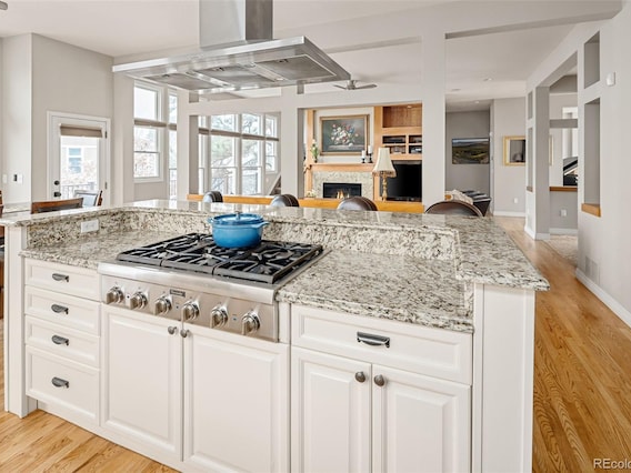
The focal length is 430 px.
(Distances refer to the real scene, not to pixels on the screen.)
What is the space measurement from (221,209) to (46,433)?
1363 millimetres

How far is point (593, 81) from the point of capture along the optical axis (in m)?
4.52

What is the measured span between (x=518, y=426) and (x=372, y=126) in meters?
9.34

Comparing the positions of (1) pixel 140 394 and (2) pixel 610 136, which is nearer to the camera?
(1) pixel 140 394

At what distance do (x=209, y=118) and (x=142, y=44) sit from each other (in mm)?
2897

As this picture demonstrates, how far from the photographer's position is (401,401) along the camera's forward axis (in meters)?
1.29

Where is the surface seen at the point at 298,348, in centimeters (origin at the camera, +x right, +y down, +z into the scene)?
(-6, 36, 141)

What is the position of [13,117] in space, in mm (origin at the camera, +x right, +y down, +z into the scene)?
(-3805, -1507, 5428)

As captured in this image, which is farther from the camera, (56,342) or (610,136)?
(610,136)

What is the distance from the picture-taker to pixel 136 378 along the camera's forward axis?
1.75m

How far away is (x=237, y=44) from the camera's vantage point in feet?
7.61

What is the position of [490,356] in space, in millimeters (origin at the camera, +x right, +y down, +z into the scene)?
(474, 327, 1183)

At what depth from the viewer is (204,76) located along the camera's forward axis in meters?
2.52

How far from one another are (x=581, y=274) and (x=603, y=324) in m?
1.45

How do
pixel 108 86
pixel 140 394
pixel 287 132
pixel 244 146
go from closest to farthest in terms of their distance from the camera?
pixel 140 394
pixel 287 132
pixel 108 86
pixel 244 146

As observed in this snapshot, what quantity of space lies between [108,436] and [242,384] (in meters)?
0.82

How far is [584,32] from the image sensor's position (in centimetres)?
462

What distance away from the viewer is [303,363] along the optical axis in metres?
1.41

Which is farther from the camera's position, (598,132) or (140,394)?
(598,132)

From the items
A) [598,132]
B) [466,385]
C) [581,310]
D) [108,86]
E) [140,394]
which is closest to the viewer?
[466,385]

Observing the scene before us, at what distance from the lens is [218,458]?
1598 mm

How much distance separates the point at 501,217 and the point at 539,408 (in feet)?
30.2

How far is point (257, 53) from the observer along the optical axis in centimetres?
209
